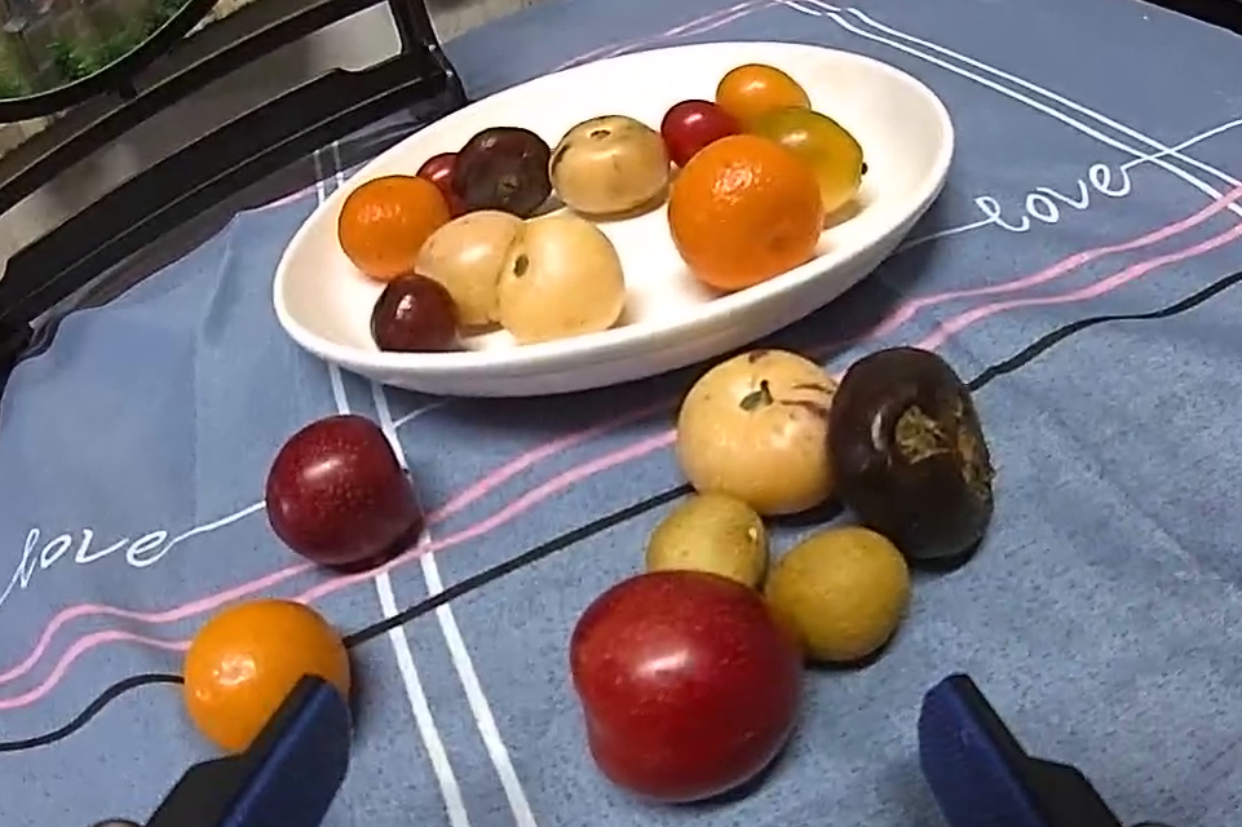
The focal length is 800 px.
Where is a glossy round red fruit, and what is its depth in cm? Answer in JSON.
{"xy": [685, 672], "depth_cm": 12.3}
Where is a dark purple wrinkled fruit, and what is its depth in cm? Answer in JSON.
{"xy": [412, 310], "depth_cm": 22.3}
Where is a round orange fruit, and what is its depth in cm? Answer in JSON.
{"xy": [743, 206], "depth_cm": 21.0}
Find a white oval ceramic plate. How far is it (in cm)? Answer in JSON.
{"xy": [671, 322], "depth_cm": 18.5}
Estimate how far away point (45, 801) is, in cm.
16.0
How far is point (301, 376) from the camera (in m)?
0.268
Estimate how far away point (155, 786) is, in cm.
15.8
